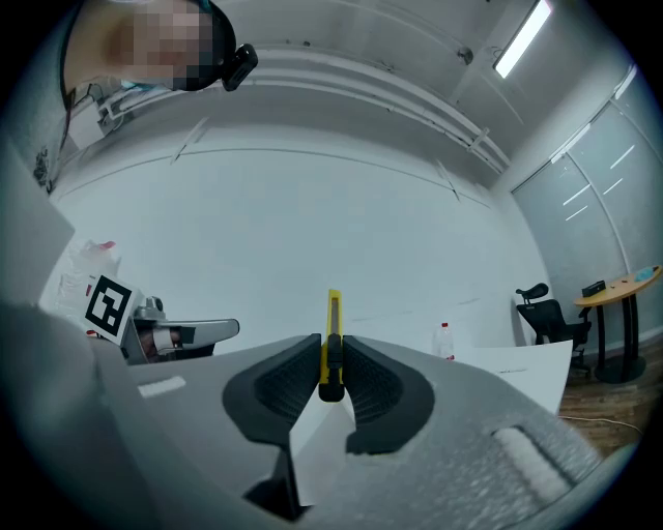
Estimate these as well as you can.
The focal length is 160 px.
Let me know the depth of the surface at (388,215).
90.1 centimetres
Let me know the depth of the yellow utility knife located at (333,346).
9.9 centimetres
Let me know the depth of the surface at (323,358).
9.7 centimetres
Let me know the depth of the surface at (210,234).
62.0 centimetres
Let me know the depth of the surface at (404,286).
75.2 centimetres
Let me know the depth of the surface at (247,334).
52.1 centimetres
